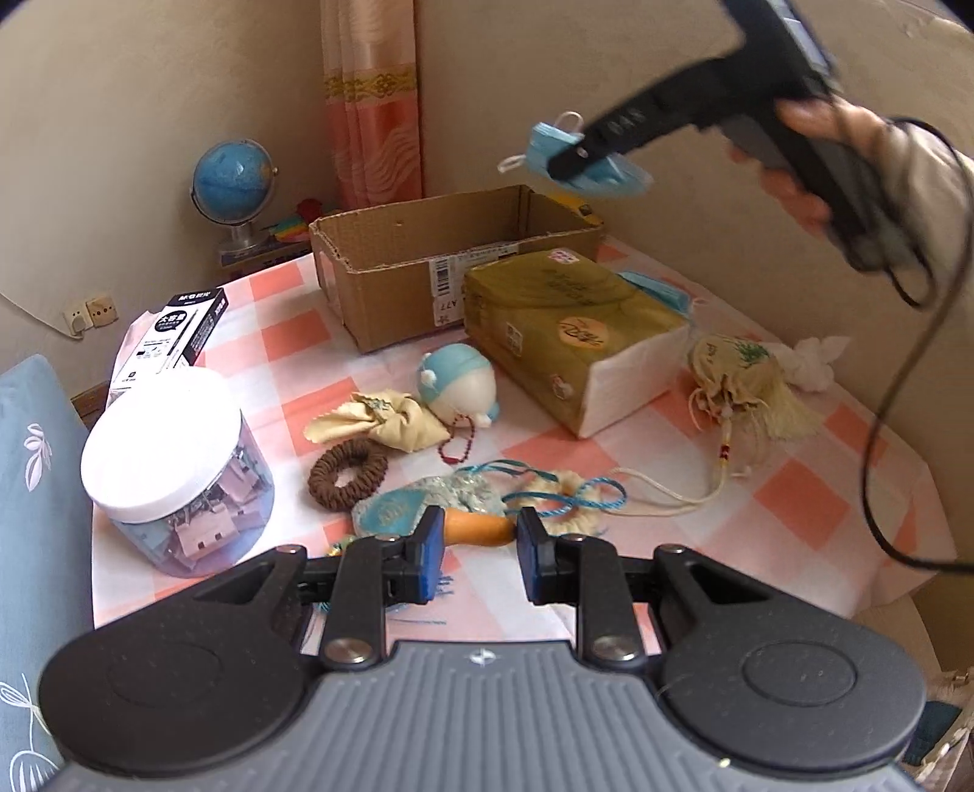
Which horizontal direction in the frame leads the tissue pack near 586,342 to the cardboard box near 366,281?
left
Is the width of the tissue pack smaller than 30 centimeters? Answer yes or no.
yes
